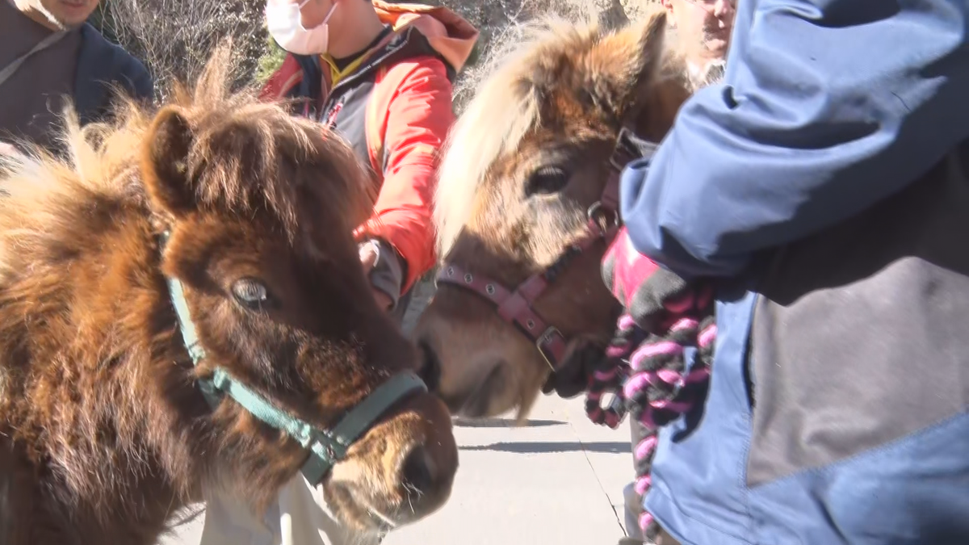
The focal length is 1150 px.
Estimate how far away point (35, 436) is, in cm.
129.2
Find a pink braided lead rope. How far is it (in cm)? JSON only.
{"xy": [653, 380], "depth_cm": 120.5}
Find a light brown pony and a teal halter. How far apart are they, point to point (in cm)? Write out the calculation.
Light brown pony: pixel (539, 207), depth ≈ 143.6 cm
Teal halter: pixel (289, 423), depth ≈ 132.4 cm
Offset across the image ≈ 38.8 cm
Depth offset = 143.6 − 132.4 = 11.2 cm
Distance = √(offset across the image² + depth offset²) = √(38.8² + 11.2²) = 40.4 cm
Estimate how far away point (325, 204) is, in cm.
135.8
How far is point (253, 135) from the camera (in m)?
1.312
